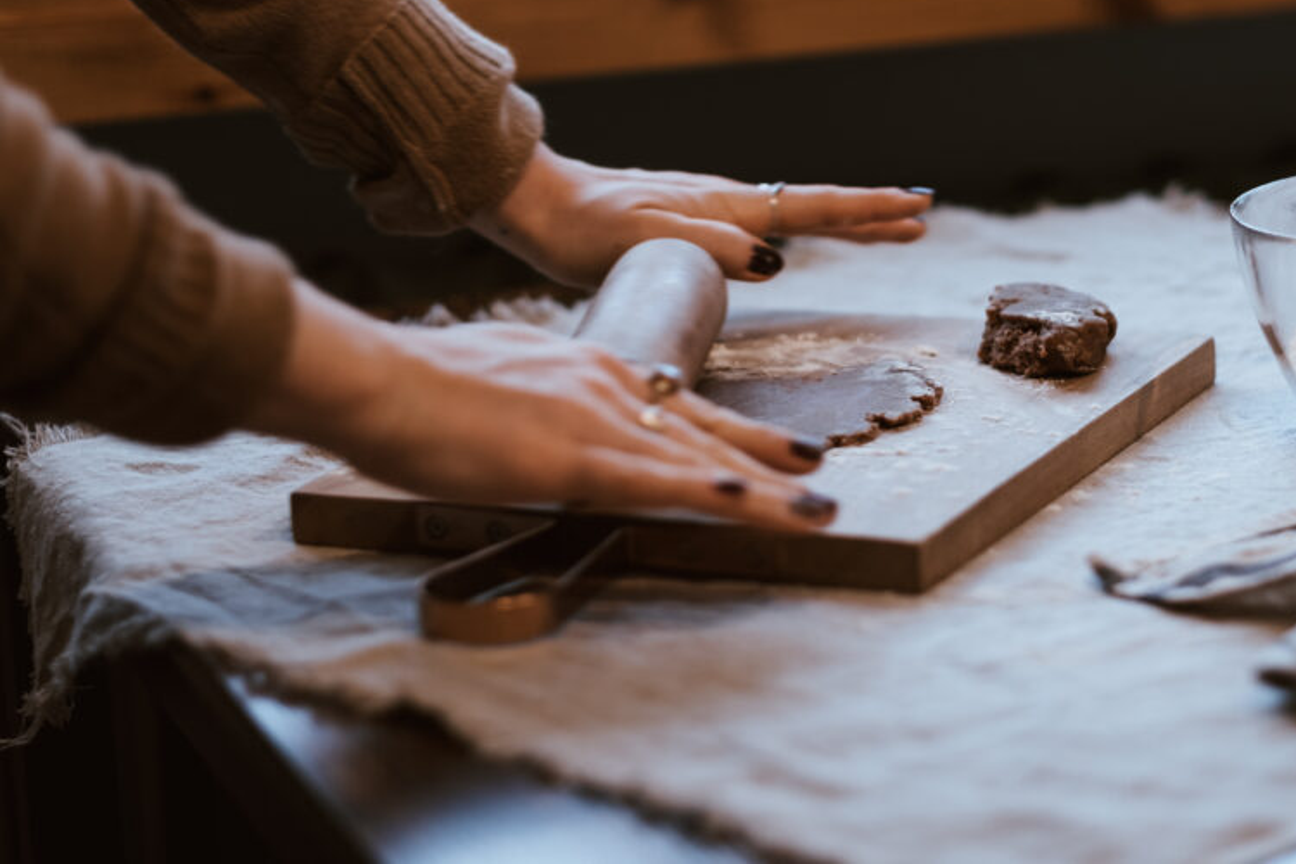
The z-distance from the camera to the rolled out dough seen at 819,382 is 1.167m.
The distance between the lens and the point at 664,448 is 0.990m.
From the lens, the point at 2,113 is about 0.893m away.
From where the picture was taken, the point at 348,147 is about 1.275m away.
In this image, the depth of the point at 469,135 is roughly 1.259m.
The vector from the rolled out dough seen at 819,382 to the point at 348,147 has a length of 0.250m.
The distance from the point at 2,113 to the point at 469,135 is 0.377m.
